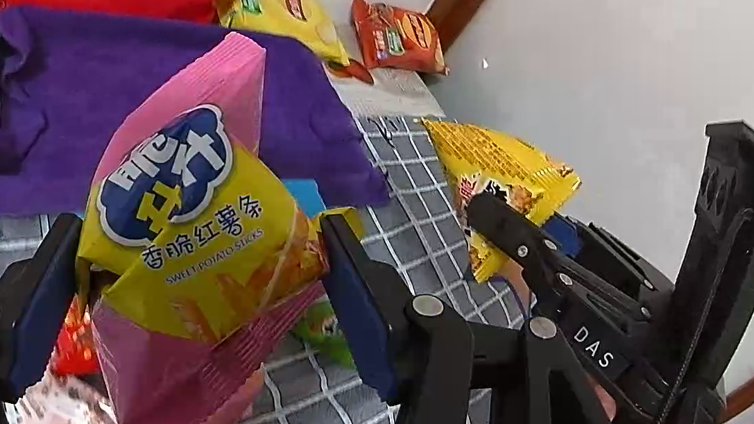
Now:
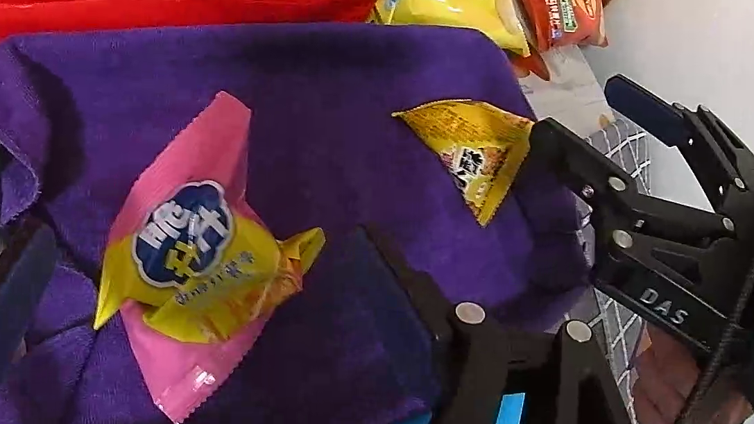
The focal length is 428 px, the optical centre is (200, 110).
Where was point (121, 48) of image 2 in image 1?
[72, 17]
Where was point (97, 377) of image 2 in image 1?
[34, 156]
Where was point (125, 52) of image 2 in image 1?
[74, 20]
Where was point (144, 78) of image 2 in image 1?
[81, 36]
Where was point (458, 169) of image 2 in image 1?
hidden
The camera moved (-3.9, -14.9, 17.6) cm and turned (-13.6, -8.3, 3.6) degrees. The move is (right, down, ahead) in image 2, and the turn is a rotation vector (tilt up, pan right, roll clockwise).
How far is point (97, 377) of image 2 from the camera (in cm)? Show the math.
In image 1: (34, 156)
Lens distortion: too large to triangulate
Depth by eye ≈ 15.4 cm
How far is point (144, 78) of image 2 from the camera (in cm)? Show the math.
In image 1: (81, 36)
Lens distortion: small
Corrected for the turn = (81, 36) rotated by (13.6, 8.3, -3.6) degrees = (132, -65)
Parallax in y = -65 − 78 = -143 px
Pixels from centre = -65 − 110 = -175 px
Depth = (focal length × move down − pixels from centre × move ahead) ÷ parallax = (428 × (-14.9) − (-175) × 17.6) ÷ (-143) = (-6377.2 − (-3080)) ÷ (-143) = -3297.2 ÷ (-143) = 23.1 cm
